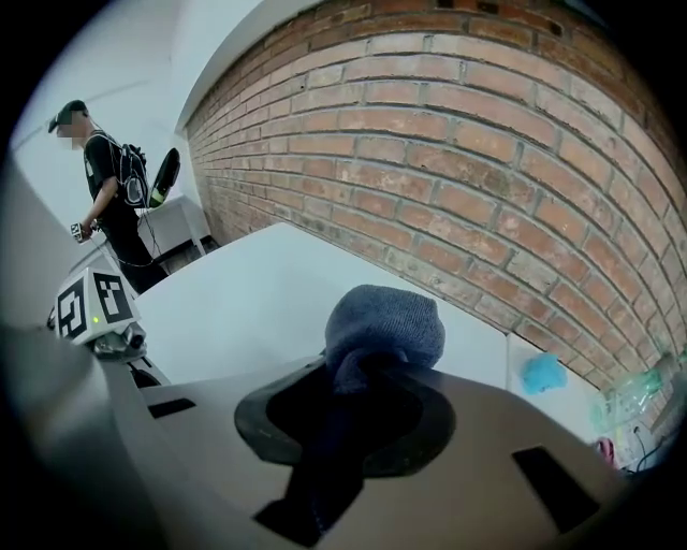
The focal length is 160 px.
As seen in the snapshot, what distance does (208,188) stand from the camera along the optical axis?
106.3 centimetres

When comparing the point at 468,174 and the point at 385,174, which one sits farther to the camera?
the point at 385,174

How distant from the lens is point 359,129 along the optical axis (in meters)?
0.280

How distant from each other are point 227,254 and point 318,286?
0.318 m

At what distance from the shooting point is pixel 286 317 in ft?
0.976

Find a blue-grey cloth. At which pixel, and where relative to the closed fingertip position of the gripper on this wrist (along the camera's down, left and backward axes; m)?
(385, 323), offset (-0.025, -0.030, 0.018)

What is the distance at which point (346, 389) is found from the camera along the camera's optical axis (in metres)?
0.083

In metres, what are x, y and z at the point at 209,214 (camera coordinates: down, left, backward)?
(-0.661, 1.478, -1.383)

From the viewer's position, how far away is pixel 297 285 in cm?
36.3

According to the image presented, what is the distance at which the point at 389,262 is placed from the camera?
415 millimetres

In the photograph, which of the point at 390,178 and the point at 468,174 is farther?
the point at 390,178

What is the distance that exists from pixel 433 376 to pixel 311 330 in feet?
0.808

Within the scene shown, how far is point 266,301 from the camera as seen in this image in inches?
12.62

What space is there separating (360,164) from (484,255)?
1.079ft

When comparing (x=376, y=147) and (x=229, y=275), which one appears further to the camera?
(x=229, y=275)

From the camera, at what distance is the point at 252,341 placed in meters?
0.253

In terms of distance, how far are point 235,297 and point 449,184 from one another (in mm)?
493

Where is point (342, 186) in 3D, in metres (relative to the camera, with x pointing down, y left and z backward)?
(-0.227, 0.008, -0.381)
